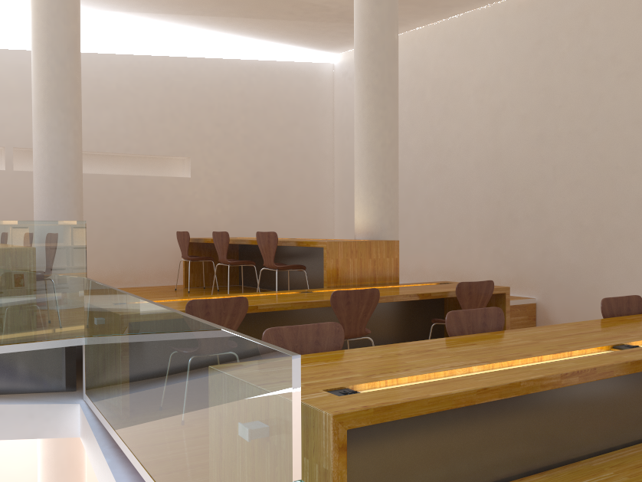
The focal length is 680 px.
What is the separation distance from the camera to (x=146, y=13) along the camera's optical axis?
25.8 ft

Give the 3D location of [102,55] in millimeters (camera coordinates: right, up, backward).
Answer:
(-2620, 2220, -8133)

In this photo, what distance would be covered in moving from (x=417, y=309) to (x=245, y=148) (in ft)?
13.5

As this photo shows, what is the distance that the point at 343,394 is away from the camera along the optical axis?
201 cm

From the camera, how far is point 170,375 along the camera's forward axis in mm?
2681

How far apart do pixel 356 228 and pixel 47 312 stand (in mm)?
3085

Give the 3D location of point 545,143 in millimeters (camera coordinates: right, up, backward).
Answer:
(2237, 968, -6791)

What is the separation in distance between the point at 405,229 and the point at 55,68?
4.51 metres

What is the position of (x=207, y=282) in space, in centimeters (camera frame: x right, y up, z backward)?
(-140, -51, -834)

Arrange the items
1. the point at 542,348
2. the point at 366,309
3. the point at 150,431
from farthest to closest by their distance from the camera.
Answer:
the point at 366,309 > the point at 150,431 > the point at 542,348

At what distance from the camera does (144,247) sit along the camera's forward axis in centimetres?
844

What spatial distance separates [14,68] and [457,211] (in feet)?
17.3

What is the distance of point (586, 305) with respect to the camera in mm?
6421

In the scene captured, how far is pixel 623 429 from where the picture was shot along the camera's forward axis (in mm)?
2479

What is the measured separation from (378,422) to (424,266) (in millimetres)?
6581

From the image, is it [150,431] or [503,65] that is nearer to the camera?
[150,431]

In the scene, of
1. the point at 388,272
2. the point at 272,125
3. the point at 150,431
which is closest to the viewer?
the point at 150,431

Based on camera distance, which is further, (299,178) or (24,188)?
(299,178)

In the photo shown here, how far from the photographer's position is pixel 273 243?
19.2 feet

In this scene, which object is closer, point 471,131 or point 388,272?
point 388,272

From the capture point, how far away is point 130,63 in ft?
27.3

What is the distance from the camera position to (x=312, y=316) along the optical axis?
5.41 m

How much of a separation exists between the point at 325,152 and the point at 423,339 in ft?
14.7
